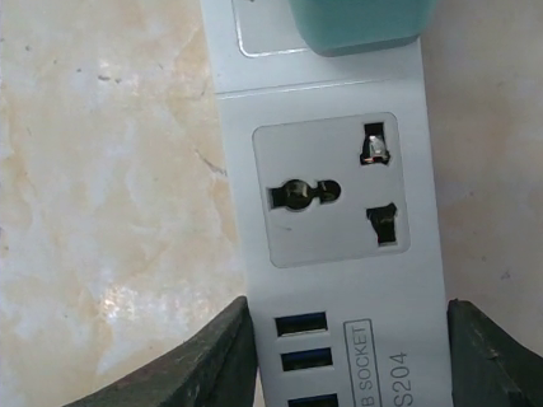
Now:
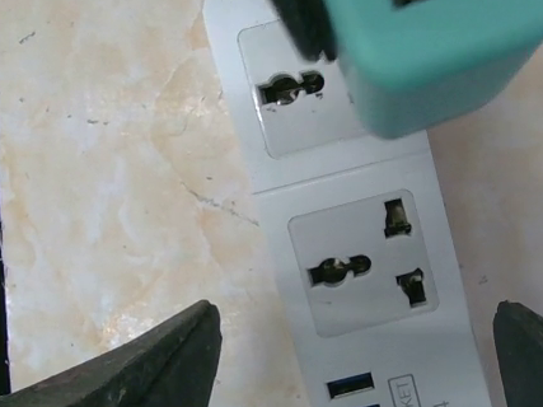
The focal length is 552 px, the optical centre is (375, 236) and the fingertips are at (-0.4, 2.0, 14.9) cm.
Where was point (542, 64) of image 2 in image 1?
out of view
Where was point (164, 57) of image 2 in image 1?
[186, 14]
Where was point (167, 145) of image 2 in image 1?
[183, 109]
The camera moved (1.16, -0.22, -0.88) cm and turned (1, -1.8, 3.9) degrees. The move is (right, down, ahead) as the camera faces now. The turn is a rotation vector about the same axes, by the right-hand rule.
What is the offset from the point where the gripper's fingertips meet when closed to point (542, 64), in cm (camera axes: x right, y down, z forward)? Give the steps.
In image 1: out of view, so can't triangulate
Estimated depth ≈ 17.0 cm
Right of the camera = (x - centre x) · depth / focal length = (542 - 375) · 17.0 / 552 = 5.1 cm
Down from the camera = (y - centre y) · depth / focal length = (64 - 236) · 17.0 / 552 = -5.3 cm
Offset = (right, down, depth) - fingertips = (5.1, -5.3, 17.0) - (-0.4, 2.0, 14.9) = (5.5, -7.3, 2.1) cm
Would closing now pinch that exact spot? no
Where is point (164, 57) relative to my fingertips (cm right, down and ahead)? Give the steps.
In image 1: (186, 14)
Lens distortion: small
With the camera's turn undone = (186, 14) rotated by (-1, 1.8, -3.9) degrees = (192, 40)
Disparity in x = 192 - 164 = 28 px
Pixels from centre = 192 - 375 = -183 px
Depth = (focal length · move right - pixels from centre · move ahead) / disparity = (552 · 1.16 - (-183) · (-0.88)) / 28 = (640.32 - 161.04) / 28 = 479.28 / 28 = 17.1 cm
Right of the camera = (x - centre x) · depth / focal length = (164 - 375) · 17.1 / 552 = -6.5 cm
Down from the camera = (y - centre y) · depth / focal length = (57 - 236) · 17.1 / 552 = -5.5 cm
Offset = (right, down, depth) - fingertips = (-6.5, -5.5, 17.1) - (-0.4, 2.0, 14.9) = (-6.1, -7.5, 2.2) cm
Would closing now pinch that exact spot? no
